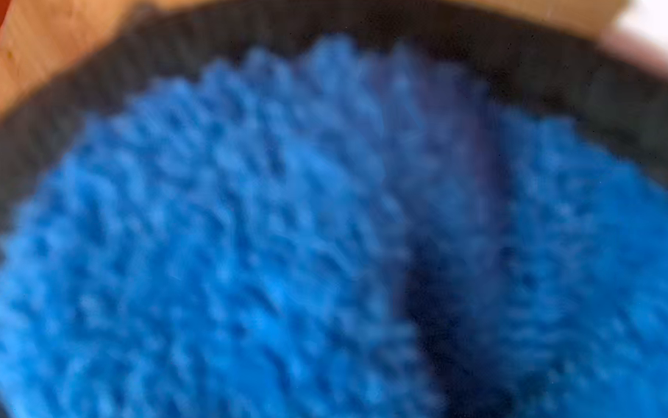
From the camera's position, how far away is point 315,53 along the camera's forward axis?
0.057 m

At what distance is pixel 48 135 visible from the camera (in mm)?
52

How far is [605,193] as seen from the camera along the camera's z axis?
2.39 inches

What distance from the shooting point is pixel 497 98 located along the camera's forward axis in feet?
0.204

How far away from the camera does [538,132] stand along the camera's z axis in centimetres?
6.2

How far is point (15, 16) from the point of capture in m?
0.441

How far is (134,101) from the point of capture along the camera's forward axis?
0.055m

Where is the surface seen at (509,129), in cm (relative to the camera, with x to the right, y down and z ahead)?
(2.0, -0.8, 6.2)

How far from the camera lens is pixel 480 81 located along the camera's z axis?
6.2 cm

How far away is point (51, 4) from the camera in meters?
0.395
